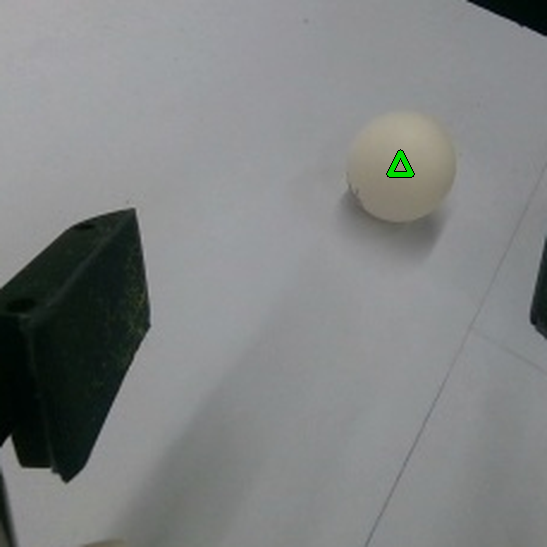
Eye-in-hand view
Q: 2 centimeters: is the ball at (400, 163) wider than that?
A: yes
